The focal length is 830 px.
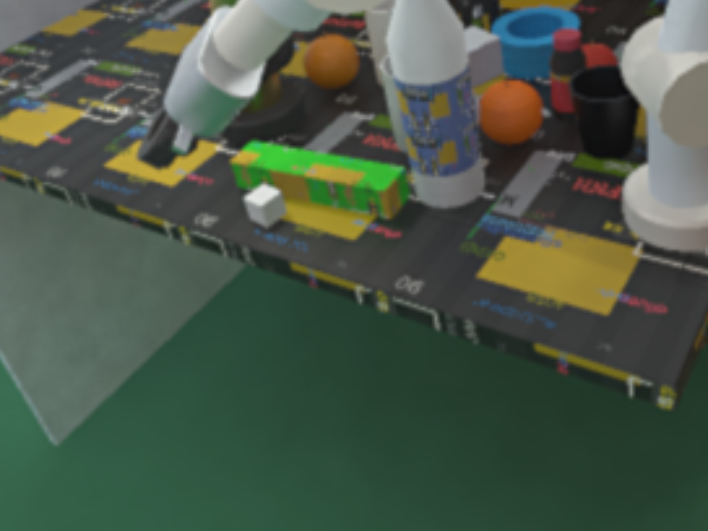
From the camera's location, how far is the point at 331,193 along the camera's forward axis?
900mm

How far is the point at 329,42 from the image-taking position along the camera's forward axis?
3.535 ft

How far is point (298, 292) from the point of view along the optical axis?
2.021m

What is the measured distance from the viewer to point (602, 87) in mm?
883

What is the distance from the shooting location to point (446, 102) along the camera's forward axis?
0.790 m

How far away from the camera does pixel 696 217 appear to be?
731 millimetres

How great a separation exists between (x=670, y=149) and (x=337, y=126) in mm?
456

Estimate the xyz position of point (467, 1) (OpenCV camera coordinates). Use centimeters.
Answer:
(15.2, -35.3, 106.5)

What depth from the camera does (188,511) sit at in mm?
1633

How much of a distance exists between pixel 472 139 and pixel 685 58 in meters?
0.245

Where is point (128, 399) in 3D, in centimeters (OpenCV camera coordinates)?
(-47.6, 27.5, 187.7)

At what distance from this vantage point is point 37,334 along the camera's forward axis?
170.1 centimetres
